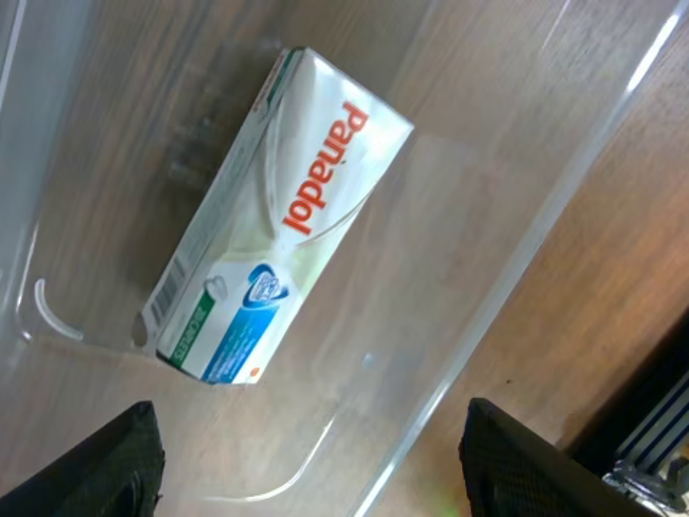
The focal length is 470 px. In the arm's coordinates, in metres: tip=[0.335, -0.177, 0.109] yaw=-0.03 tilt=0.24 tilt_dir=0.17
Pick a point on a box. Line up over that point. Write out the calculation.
Box: at (322, 135)
Going straight down, the gripper lands at: (262, 268)
Offset right in the picture ≈ 0.023 m
Offset up in the picture ≈ 0.045 m
Picture right, in the arm's axes = (cos(yaw), sin(yaw)) = (cos(-0.03), sin(-0.03)) = (1.000, -0.030)
Picture up, in the arm's axes = (-sin(yaw), cos(yaw)) = (0.030, 1.000)
Move = offset right × picture right + offset up × picture up = 0.023 × (1.000, -0.030) + 0.045 × (0.030, 1.000) = (0.024, 0.044) m
Goal = tip + move = (0.335, -0.177) + (0.024, 0.044) = (0.359, -0.133) m
Length of the move = √(0.024² + 0.044²) = 0.050 m
Lined up before the move (within 0.02 m)? 0.050 ≥ 0.02, so no
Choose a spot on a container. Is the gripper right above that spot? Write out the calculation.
Container: at (66, 102)
Going straight down, the gripper lands at: (262, 268)
Offset right in the picture ≈ -0.064 m
Offset up in the picture ≈ 0.054 m
Picture right, in the arm's axes = (cos(yaw), sin(yaw)) = (cos(-0.03), sin(-0.03)) = (1.000, -0.030)
Picture up, in the arm's axes = (-sin(yaw), cos(yaw)) = (0.030, 1.000)
Move = offset right × picture right + offset up × picture up = -0.064 × (1.000, -0.030) + 0.054 × (0.030, 1.000) = (-0.062, 0.056) m
Goal = tip + move = (0.335, -0.177) + (-0.062, 0.056) = (0.273, -0.121) m
Length of the move = √((-0.062)² + 0.056²) = 0.084 m
Lined up (within 0.02 m)? 0.084 ≥ 0.02, so no
